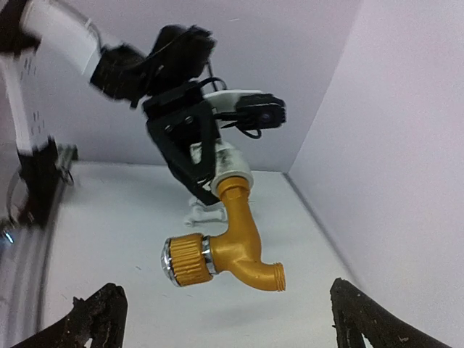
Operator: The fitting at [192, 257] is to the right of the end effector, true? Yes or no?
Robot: No
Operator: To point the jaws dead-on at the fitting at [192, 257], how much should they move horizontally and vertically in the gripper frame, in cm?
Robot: left: 2.6 / down: 4.0
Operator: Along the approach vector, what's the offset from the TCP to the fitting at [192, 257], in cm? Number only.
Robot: 6.3
